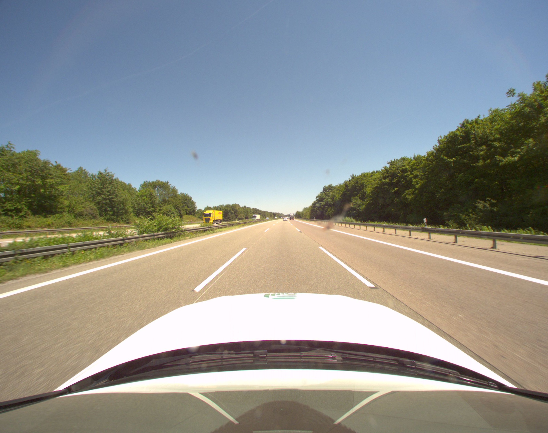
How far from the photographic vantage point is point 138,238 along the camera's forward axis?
11595 mm

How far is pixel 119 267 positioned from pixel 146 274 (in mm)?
1808

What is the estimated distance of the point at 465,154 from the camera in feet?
73.3

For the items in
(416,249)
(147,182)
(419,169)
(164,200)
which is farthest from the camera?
(164,200)

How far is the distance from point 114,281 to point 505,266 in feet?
35.3

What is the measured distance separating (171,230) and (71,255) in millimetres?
6861

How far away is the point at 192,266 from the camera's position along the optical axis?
6556 millimetres

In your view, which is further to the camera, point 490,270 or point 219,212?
point 219,212

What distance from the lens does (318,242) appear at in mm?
12149

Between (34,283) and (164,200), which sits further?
(164,200)

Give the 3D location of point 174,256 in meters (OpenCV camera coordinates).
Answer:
(-4.22, 1.65, 8.37)

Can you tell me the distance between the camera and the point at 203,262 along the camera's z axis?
23.2 ft

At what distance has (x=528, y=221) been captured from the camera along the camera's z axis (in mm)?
13527

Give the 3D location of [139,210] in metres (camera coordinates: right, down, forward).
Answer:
(-30.89, -1.16, 45.64)

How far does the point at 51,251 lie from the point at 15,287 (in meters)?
3.17

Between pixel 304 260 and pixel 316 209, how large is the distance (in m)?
73.2

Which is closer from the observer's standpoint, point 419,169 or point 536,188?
point 536,188

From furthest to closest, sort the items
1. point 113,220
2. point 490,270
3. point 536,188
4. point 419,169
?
point 113,220
point 419,169
point 536,188
point 490,270

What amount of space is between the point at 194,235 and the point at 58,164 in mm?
39812

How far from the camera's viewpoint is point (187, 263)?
272 inches

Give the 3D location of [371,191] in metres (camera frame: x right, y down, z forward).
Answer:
(18.36, -4.68, 39.96)

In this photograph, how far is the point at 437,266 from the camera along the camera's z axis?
6074mm

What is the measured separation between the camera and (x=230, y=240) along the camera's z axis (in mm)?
13848
